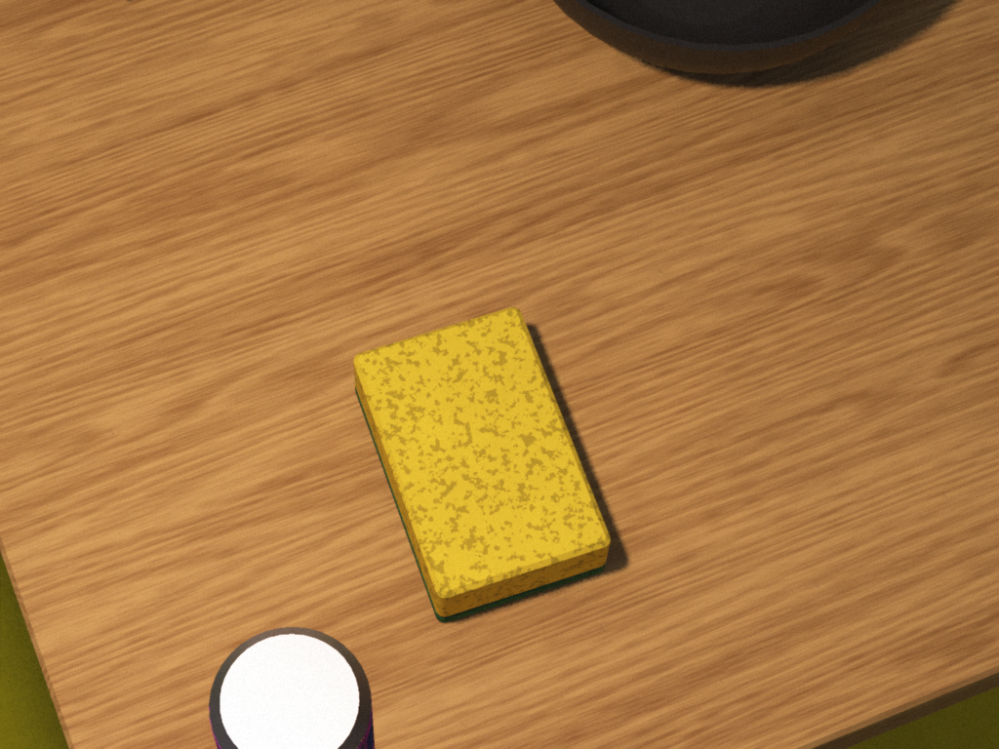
For this image, determine the depth of the spot at (522, 580). Report lengths in centimeters.

The depth is 89.7 centimeters.

What's the extra depth of the sponge at (480, 464) beyond the spot at (314, 699) in centimeters?

The sponge at (480, 464) sits 14.8 centimeters further back.

At what distance from the camera does the spot at (844, 233) appear in centimeters?

The depth is 99.0 centimeters.

Would the spot at (505, 132) be more than 70 centimeters from the camera in this shot?

yep

Could you estimate how far the spot at (401, 63) is from the camera in centimeters?

Maybe 101.9 centimeters.

How far does the spot at (153, 571) lie from the point of view of this shot in centimeters?

About 91.7 centimeters.

Find out if the spot at (317, 624) is farther than 150 centimeters from the camera

nope

How much is the distance from the spot at (317, 624) to the sponge at (480, 464) in centimeters?

About 8.9 centimeters apart.

